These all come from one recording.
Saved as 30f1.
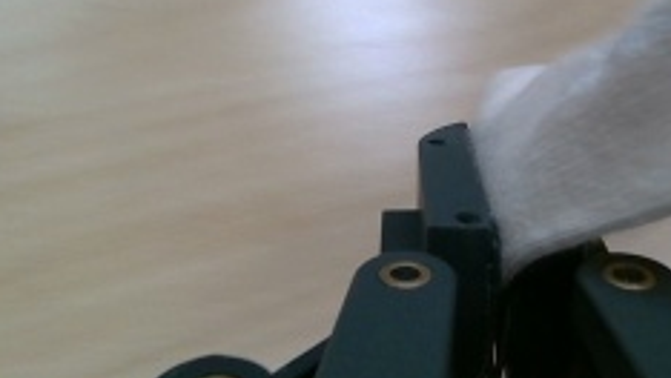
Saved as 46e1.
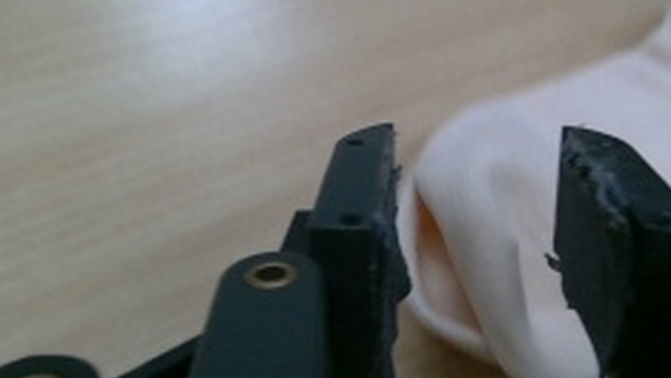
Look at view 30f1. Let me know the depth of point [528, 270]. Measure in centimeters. 8.5 cm
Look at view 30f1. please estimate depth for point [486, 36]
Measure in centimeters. 22.4 cm
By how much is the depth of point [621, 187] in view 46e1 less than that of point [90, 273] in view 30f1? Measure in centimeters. 10.0 cm
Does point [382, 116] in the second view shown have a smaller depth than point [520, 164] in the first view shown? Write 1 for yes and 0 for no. 0
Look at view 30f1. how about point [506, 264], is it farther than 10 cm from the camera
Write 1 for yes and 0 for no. 0
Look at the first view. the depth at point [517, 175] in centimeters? 9.3 cm
